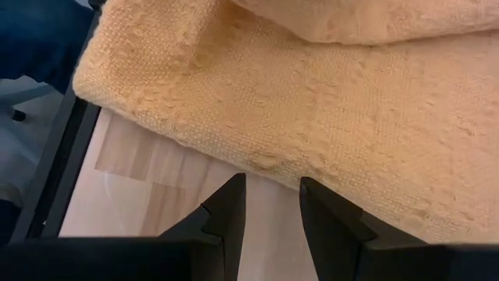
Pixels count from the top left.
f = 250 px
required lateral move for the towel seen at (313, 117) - right
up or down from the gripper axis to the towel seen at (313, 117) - up
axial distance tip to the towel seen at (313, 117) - 2.4 cm
